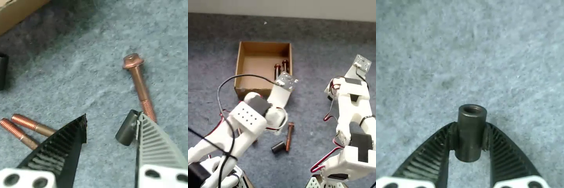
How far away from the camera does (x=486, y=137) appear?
112mm

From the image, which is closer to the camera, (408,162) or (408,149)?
(408,162)

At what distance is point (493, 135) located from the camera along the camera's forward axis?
0.359 feet

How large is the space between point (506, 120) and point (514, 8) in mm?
83

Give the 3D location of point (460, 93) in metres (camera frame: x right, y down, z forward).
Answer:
(-0.008, 0.000, 0.140)

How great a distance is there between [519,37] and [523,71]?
25 millimetres

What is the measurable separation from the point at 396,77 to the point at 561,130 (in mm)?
136

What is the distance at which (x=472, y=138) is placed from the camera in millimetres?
111

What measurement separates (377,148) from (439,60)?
9.6cm

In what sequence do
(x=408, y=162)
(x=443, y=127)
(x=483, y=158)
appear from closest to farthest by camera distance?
(x=408, y=162) < (x=443, y=127) < (x=483, y=158)

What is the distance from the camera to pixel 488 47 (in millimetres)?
132

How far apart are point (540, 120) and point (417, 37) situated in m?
0.114

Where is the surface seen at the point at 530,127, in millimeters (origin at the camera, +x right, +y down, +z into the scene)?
(46, 25, 133)

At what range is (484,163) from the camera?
0.468 ft

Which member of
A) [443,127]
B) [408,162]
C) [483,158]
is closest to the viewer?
[408,162]

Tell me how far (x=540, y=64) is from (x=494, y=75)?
3.5cm

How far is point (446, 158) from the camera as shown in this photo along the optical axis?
0.093 m

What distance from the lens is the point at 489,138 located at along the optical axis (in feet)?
0.355

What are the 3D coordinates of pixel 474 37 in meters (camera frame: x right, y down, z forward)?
(0.003, -0.043, 0.133)

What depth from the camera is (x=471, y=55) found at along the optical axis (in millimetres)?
135

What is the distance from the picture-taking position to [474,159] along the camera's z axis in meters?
0.118

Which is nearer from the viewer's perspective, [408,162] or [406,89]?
[408,162]
